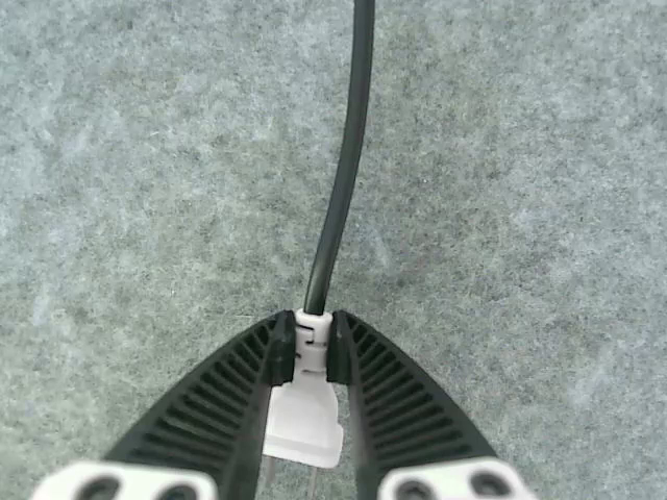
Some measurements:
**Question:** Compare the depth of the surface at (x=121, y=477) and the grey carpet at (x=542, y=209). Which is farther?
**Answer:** The farther one is the grey carpet at (x=542, y=209).

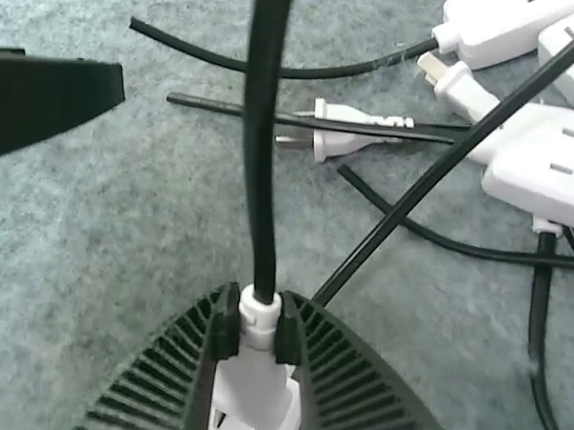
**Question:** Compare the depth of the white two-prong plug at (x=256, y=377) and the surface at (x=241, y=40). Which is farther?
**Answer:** The farther one is the surface at (x=241, y=40).

